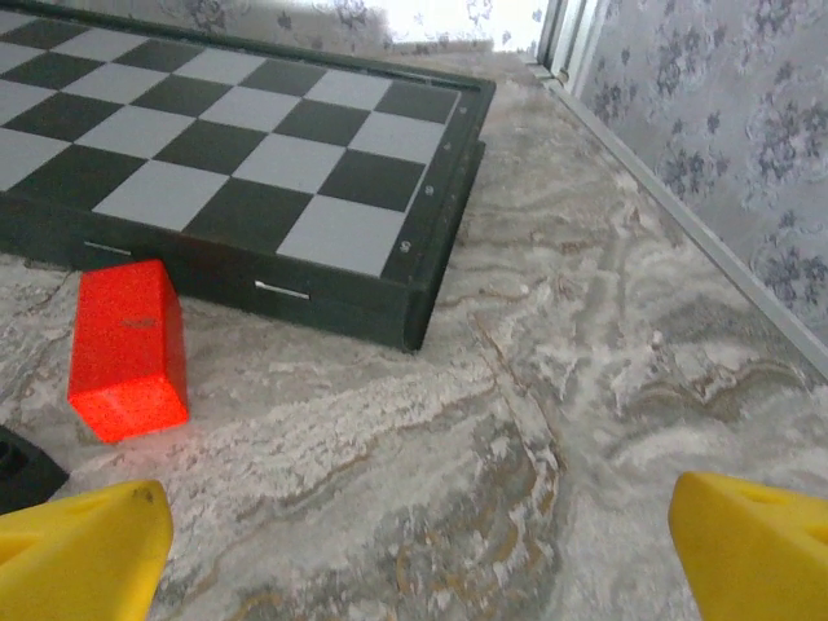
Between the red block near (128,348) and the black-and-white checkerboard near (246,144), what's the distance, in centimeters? Around 11.7 cm, point to point.
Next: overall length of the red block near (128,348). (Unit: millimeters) About 65 mm.
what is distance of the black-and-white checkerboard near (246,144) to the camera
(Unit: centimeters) 24.0 cm from the camera.
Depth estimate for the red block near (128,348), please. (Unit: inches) Approximately 6.7 in.
